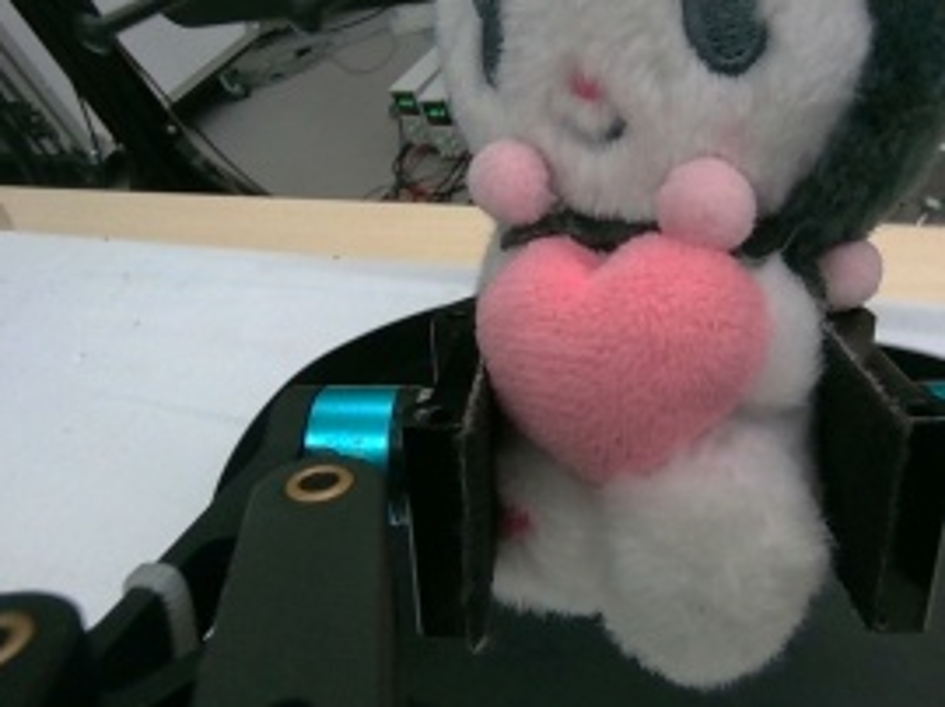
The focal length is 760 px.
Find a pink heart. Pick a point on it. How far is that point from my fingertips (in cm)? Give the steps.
Where the fingertips would meet: pixel (626, 369), depth ≈ 11.2 cm
Pink heart: pixel (624, 334), depth ≈ 7.5 cm
Forward = object depth - fingertip depth = 7.5 - 11.2 = -3.7 cm
Right of the fingertips ≈ -0.3 cm
Down from the fingertips ≈ -0.6 cm
Straight-line distance = √(forward² + right² + down²) = √((-3.7)² + (-0.3)² + (-0.6)²) = 3.8 cm
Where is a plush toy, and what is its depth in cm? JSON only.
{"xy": [708, 54], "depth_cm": 7.3}
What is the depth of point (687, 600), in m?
0.083
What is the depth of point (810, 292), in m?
0.086
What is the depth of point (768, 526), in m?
0.081
